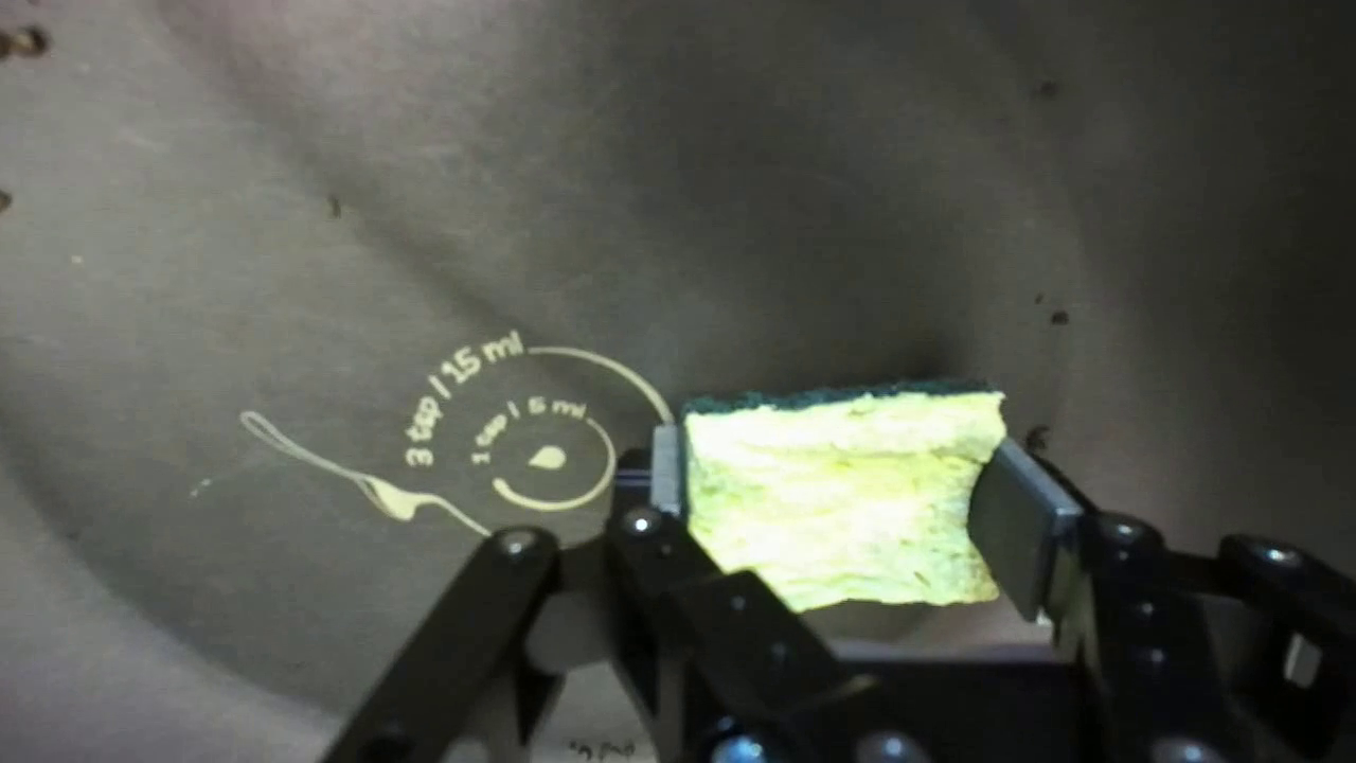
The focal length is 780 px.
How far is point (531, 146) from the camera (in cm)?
13.4
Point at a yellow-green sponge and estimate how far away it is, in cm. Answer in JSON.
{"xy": [836, 493], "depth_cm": 15.5}
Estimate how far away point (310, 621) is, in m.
0.197
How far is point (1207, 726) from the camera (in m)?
0.076
